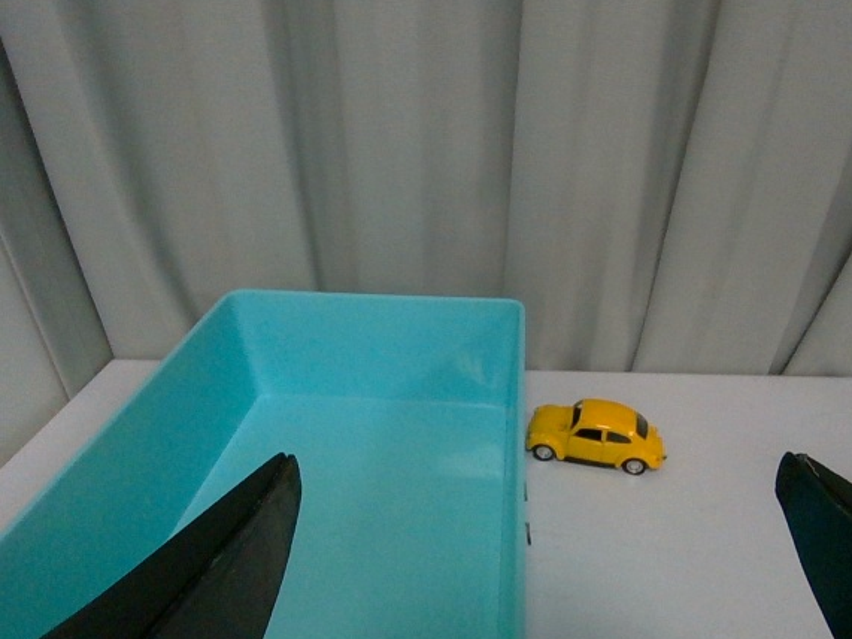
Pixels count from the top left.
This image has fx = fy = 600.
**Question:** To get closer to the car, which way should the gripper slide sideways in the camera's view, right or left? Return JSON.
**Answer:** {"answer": "right"}

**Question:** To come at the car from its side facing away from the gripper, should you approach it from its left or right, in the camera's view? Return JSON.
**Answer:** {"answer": "right"}

